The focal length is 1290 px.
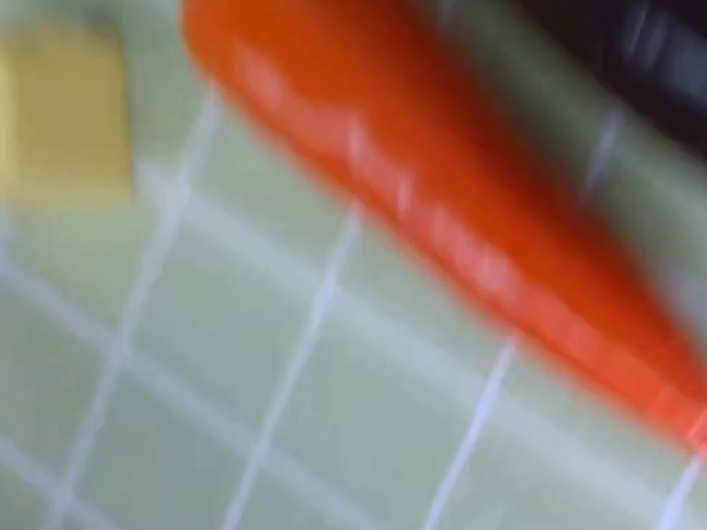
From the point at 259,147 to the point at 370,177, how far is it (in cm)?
7.1

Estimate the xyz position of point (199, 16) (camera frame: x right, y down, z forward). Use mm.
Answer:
(-30, -50, 274)

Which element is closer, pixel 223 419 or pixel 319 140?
pixel 319 140

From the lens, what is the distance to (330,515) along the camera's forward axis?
0.304 m

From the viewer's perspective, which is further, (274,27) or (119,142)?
(119,142)

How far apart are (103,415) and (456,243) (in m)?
0.132

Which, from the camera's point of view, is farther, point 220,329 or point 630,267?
point 220,329

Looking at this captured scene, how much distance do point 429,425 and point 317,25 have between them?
0.091m

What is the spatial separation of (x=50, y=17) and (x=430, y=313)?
0.135 metres

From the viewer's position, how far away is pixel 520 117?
277 millimetres

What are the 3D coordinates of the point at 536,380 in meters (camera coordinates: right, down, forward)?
(0.039, 0.025, 0.277)

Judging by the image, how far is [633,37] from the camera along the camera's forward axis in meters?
0.224

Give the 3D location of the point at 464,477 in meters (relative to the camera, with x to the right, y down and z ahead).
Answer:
(0.024, 0.047, 0.285)

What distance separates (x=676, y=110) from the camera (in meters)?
0.221

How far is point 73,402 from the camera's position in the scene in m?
0.347

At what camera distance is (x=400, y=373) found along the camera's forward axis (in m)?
0.295

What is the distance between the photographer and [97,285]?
0.345 m

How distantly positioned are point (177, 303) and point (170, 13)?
0.236ft

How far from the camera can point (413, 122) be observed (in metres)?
0.250

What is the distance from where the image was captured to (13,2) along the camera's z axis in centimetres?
36.0

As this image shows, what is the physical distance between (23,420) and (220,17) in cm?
13.9
